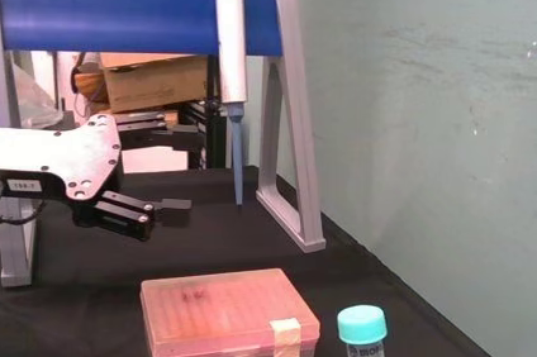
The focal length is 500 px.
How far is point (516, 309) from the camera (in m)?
0.69
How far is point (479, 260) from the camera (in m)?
0.74
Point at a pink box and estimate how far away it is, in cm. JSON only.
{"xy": [209, 322], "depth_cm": 34.6}
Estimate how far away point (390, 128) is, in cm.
90.9
